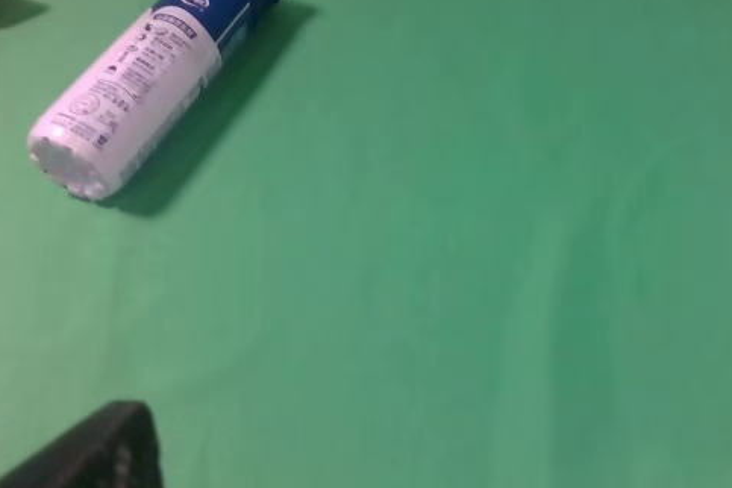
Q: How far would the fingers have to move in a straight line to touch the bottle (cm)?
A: 39.5 cm.
